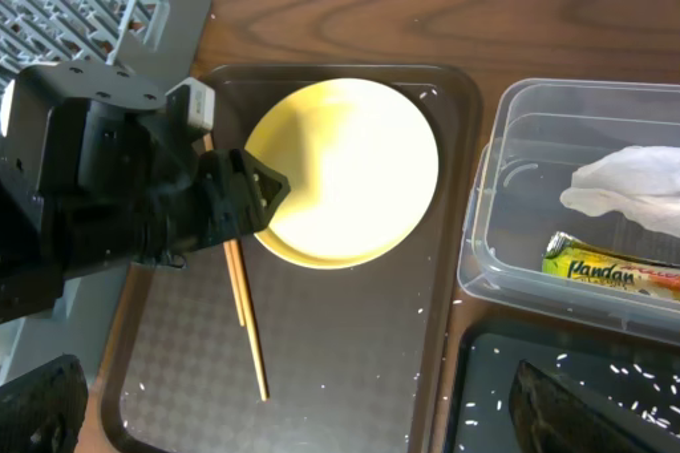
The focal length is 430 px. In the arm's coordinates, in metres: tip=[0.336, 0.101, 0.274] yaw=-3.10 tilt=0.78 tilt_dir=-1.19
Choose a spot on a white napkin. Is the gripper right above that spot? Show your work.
White napkin: pixel (655, 183)
Spot straight below the gripper: (399, 376)
Error right in the picture: about 0.185 m
Error up in the picture: about 0.129 m
Picture right, in the arm's axes = (cos(yaw), sin(yaw)) = (cos(-3.10), sin(-3.10)) = (-0.999, -0.042)
Picture up, in the arm's axes = (-sin(yaw), cos(yaw)) = (0.042, -0.999)
Move = error right * picture right + error up * picture up = 0.185 * (-0.999, -0.042) + 0.129 * (0.042, -0.999) = (-0.179, -0.137) m
New position = tip + move = (0.336, 0.101) + (-0.179, -0.137) = (0.157, -0.036) m
Distance to move = sqrt((-0.179)^2 + (-0.137)^2) = 0.225 m
Lined up (within 0.02 m)? 0.225 >= 0.02, so no
